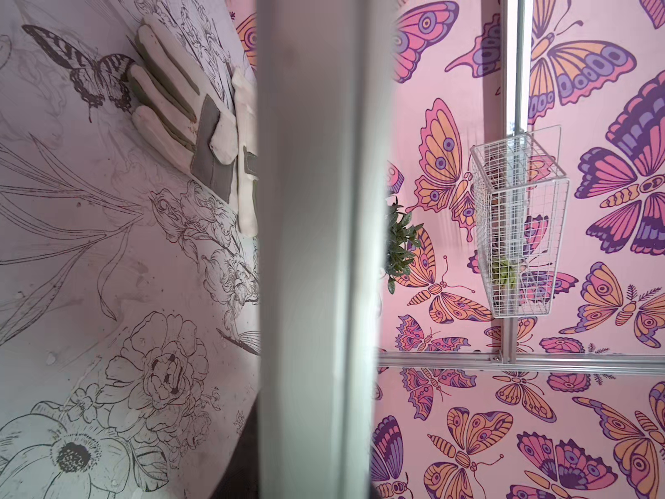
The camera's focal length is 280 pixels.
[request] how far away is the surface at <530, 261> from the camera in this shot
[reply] 70.3 centimeters
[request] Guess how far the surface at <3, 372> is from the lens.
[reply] 14.0 centimeters
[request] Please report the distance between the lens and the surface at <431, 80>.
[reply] 49.6 centimeters
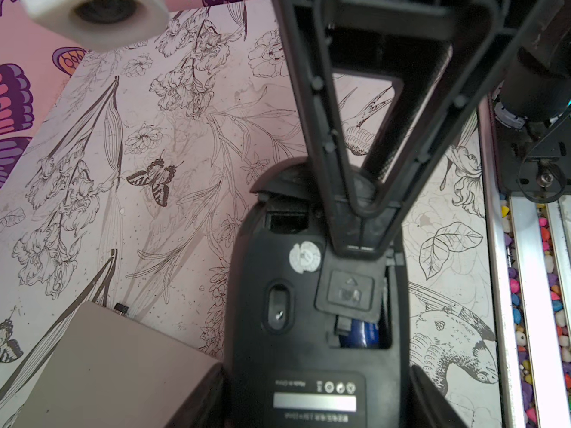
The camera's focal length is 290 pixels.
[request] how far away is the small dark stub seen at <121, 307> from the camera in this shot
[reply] 34.5 centimeters
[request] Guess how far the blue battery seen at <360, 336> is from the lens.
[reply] 8.0 centimeters
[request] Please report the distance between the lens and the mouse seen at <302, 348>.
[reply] 8.0 centimeters
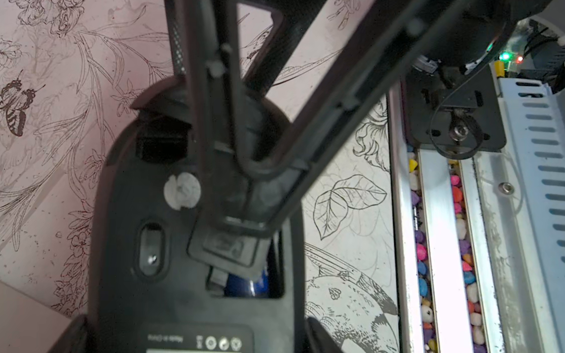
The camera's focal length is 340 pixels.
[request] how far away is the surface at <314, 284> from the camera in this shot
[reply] 28.7 centimeters
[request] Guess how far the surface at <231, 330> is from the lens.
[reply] 8.2 centimeters
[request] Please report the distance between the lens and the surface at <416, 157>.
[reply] 33.7 centimeters
